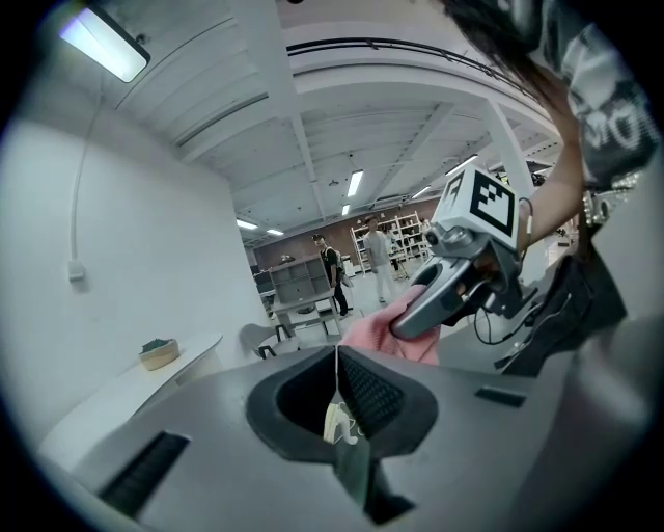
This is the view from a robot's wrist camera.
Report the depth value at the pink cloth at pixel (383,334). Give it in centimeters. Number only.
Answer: 15.1
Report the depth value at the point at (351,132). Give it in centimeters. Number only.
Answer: 189.9
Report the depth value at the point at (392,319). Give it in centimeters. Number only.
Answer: 15.4
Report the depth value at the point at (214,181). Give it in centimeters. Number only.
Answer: 163.8
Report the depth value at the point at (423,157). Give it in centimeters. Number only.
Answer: 290.8
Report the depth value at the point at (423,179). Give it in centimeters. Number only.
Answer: 423.8
